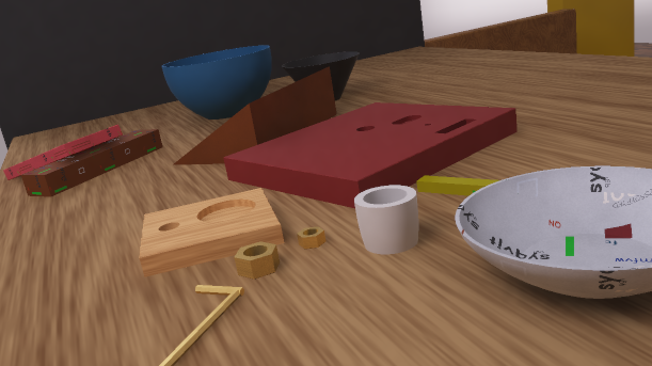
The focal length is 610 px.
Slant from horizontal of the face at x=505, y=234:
38°
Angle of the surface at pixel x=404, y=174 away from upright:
0°
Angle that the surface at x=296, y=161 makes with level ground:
0°
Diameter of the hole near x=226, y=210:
3.6 cm
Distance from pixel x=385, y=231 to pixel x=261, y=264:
6.2 cm
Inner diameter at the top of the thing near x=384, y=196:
2.2 cm
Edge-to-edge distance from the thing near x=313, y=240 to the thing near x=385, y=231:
2.1 cm
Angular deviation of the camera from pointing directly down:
72°
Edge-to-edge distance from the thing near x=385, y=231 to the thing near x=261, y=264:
4.3 cm
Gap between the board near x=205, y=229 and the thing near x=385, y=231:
4.5 cm
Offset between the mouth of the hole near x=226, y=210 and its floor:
0.5 cm
